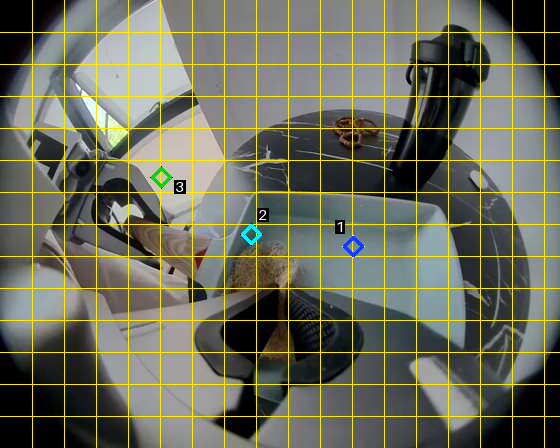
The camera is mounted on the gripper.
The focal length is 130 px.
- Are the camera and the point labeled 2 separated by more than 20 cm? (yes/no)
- no
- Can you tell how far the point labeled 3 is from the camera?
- 86.9 cm
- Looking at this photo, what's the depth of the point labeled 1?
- 12.1 cm
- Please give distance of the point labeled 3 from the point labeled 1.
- 138.3 cm
